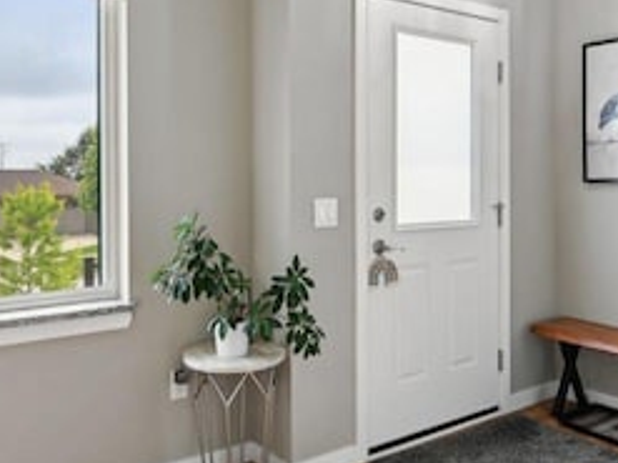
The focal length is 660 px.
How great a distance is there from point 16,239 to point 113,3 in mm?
1003

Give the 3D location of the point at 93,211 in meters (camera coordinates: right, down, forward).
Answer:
(-0.87, -0.09, 2.64)

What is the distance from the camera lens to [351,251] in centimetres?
291

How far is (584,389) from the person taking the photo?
3.74 meters

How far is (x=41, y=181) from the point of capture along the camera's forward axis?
98.6 inches

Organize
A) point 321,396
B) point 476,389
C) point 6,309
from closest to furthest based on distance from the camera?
point 6,309 < point 321,396 < point 476,389

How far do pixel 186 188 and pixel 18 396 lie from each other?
1.00 metres

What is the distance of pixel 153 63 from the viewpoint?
103 inches

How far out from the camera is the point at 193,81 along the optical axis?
2735mm

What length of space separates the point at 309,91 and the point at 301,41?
0.68 feet

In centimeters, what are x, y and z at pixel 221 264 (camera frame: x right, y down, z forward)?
(-34, 11, 254)

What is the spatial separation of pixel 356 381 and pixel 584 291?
1542 mm

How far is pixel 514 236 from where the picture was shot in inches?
141

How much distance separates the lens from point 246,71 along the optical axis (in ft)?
9.41

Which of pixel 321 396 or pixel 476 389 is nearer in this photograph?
pixel 321 396

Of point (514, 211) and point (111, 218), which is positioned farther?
point (514, 211)

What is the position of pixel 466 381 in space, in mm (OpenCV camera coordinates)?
(790, 735, 3421)

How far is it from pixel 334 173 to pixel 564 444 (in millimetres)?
1687

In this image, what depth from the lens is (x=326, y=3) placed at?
8.90ft

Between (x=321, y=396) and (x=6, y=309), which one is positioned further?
(x=321, y=396)

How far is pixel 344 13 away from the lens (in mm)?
2768

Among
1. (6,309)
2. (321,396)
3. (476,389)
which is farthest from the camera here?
(476,389)

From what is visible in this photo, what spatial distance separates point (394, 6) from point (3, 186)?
184 centimetres
